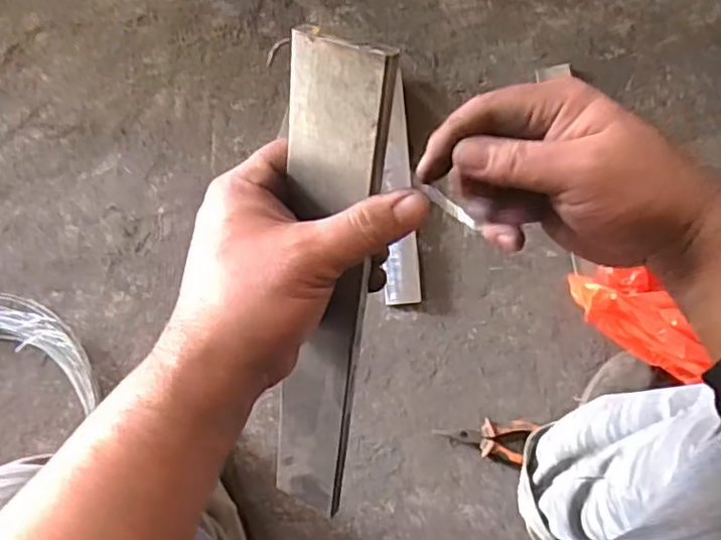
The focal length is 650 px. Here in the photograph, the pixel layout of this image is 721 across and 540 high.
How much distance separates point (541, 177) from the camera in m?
0.320

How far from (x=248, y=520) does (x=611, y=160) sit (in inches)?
26.91

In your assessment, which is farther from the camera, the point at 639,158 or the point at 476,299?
the point at 476,299

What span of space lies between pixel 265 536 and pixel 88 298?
0.398 m

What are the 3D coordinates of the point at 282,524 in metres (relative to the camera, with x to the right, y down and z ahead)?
(-0.100, 0.327, 0.833)

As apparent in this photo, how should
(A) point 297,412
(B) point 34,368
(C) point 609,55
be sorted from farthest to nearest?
(C) point 609,55 > (B) point 34,368 > (A) point 297,412

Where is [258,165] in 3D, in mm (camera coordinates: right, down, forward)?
(-51, -52, 326)

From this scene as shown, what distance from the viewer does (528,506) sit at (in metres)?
0.773

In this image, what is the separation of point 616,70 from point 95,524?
0.912 meters

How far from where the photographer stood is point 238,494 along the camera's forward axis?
0.819 metres

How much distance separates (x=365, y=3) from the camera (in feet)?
3.213

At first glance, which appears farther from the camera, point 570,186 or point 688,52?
point 688,52

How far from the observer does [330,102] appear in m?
0.295

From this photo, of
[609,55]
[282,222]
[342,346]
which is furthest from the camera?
[609,55]

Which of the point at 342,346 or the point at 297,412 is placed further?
the point at 297,412

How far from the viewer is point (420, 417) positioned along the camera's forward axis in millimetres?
866

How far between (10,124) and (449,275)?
680 mm

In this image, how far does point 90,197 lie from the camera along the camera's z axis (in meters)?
0.927

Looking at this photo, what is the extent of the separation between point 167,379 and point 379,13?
0.820 metres

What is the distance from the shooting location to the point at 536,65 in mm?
928

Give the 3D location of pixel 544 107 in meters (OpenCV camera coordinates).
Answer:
(0.094, -0.083, 0.331)

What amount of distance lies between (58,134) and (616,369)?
33.55 inches

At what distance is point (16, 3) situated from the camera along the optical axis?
987 millimetres
